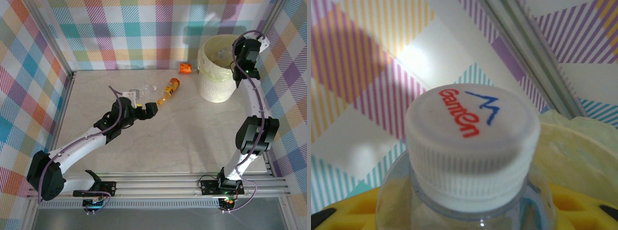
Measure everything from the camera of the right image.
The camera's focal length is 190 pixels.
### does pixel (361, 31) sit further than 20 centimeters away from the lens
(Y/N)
Y.

